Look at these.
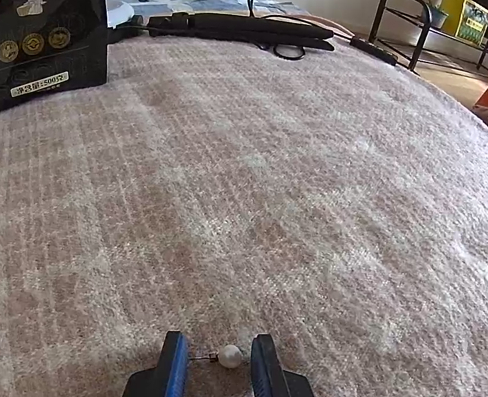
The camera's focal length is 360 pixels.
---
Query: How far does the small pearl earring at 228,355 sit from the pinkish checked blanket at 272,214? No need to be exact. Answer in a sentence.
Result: The distance of the pinkish checked blanket at 272,214 from the small pearl earring at 228,355 is about 78 millimeters.
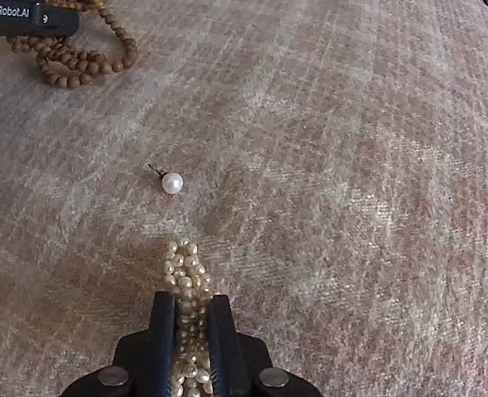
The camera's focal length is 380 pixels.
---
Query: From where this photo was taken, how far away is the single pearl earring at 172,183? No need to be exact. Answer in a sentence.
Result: From where the picture was taken, the single pearl earring at 172,183 is about 149 millimeters away.
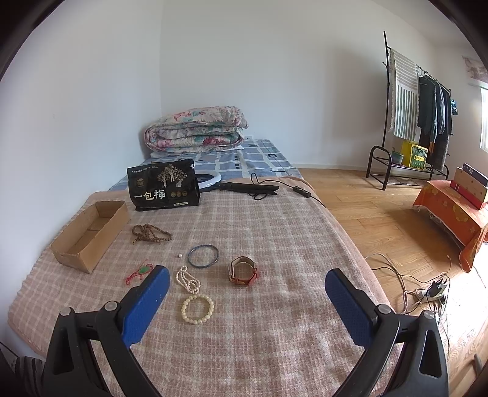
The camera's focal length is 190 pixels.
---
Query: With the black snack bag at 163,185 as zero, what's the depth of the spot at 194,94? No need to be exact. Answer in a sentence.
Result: The depth of the spot at 194,94 minus the depth of the black snack bag at 163,185 comes out to 883 millimeters.
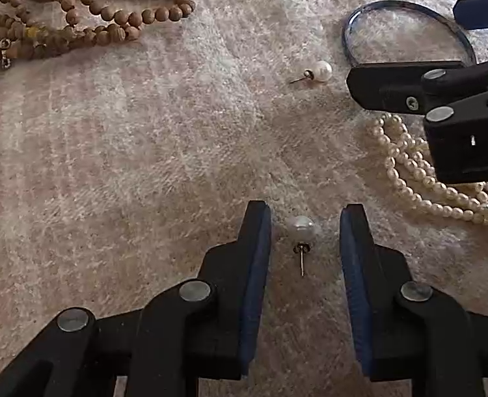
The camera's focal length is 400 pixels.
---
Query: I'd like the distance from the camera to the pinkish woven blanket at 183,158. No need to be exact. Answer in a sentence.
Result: Looking through the camera, the pinkish woven blanket at 183,158 is about 141 millimeters away.
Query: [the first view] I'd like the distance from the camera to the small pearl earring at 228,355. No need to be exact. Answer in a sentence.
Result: The z-distance from the camera to the small pearl earring at 228,355 is 119 millimeters.
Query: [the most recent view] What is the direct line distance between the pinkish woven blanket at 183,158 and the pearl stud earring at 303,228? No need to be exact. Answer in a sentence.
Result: A string stretched from the pinkish woven blanket at 183,158 to the pearl stud earring at 303,228 would measure 48 millimeters.
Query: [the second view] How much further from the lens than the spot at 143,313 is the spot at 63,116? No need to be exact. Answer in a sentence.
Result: The depth of the spot at 63,116 minus the depth of the spot at 143,313 comes out to 48 millimeters.
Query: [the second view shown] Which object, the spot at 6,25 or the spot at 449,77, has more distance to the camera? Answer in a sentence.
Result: From the camera's viewpoint, the farther of the spot at 6,25 and the spot at 449,77 is the spot at 449,77.
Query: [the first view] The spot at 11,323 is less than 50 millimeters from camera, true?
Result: no
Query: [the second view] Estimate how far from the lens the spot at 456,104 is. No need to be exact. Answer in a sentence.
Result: The spot at 456,104 lies at roughly 185 millimeters from the camera.
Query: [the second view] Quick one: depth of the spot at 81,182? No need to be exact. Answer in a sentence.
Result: The distance from the camera to the spot at 81,182 is 152 millimeters.
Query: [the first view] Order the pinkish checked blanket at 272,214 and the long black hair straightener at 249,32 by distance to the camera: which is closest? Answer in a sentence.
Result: Looking at the pinkish checked blanket at 272,214 and the long black hair straightener at 249,32, what sits nearer the lens is the pinkish checked blanket.
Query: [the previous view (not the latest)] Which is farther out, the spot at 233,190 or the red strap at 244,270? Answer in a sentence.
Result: Of the spot at 233,190 and the red strap at 244,270, the one farther from the camera is the spot at 233,190.
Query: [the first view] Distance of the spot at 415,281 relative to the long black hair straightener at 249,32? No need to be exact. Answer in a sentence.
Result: The distance separating the long black hair straightener at 249,32 and the spot at 415,281 is roughly 324 millimeters.
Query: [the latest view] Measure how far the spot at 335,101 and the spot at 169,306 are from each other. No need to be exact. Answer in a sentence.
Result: Taking depth into account, the spot at 335,101 and the spot at 169,306 are 110 millimeters apart.
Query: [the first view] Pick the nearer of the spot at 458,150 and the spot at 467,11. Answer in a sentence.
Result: Of the spot at 458,150 and the spot at 467,11, the lower depth value goes to the spot at 458,150.
